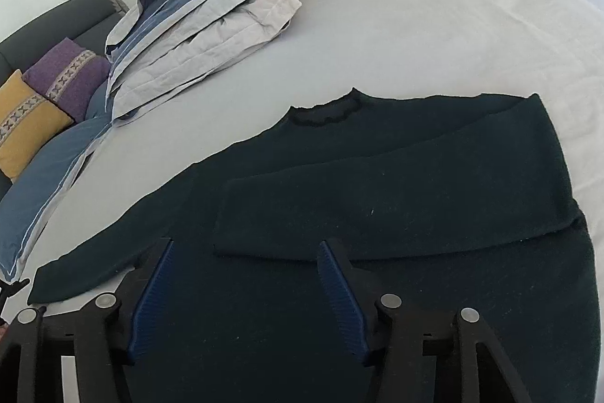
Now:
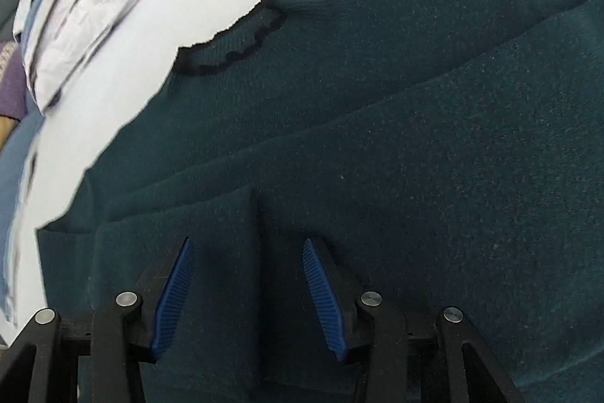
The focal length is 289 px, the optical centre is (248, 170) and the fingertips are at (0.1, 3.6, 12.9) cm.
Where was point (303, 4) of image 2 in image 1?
[373, 105]
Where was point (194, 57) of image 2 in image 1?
[302, 114]
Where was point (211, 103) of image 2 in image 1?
[311, 140]
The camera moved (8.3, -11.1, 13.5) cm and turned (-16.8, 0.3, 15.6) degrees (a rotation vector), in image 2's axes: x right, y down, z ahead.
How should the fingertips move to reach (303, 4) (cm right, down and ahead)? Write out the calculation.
Match in image 1: (373, 105)
Lens distortion: too large to triangulate
Depth ≈ 15.9 cm
Right of the camera ≈ 3.5 cm
Down from the camera ≈ -10.5 cm
From the fingertips = (right, down, depth) − fingertips = (3.5, -10.5, 15.9) − (0.1, 3.6, 12.9) = (3.4, -14.1, 3.0) cm
Would closing now pinch that exact spot? no
